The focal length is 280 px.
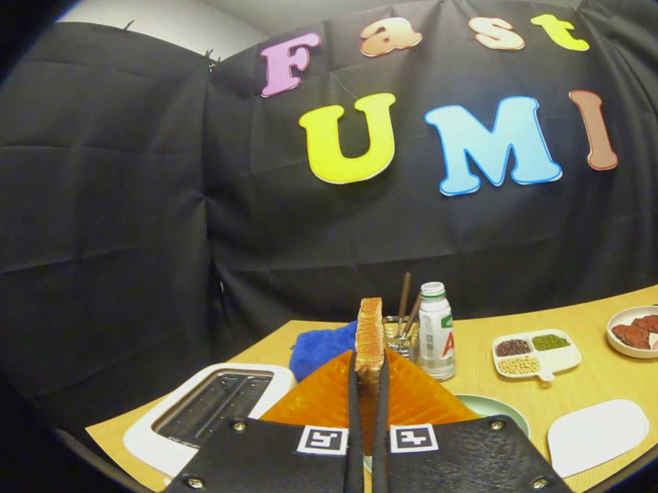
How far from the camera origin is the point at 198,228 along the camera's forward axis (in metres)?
1.01

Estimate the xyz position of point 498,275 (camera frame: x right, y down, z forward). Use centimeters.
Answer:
(45.8, 9.5, 66.1)

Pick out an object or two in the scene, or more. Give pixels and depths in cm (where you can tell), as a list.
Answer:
- blue cloth (322,349): 51.0 cm
- white toaster (206,411): 20.2 cm
- white bottle (436,342): 40.2 cm
- white tray (596,435)

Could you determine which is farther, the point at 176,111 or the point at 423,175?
the point at 176,111

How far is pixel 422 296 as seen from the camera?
41.5 centimetres

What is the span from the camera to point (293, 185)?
2.894 feet

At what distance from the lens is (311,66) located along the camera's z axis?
81.8 cm

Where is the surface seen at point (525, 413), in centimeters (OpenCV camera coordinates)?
(26.2, 28.1, 25.3)

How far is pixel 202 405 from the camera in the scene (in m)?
0.21

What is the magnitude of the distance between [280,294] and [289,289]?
5.0 centimetres

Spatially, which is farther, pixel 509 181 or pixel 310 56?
pixel 310 56

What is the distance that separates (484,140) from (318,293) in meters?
0.73

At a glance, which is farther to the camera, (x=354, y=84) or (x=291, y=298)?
(x=291, y=298)

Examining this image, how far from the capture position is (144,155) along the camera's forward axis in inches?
30.17

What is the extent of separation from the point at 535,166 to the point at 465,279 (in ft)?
1.36

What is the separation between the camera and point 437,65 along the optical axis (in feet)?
2.10

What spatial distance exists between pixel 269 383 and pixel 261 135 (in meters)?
0.92

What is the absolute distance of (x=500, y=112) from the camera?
1.924ft
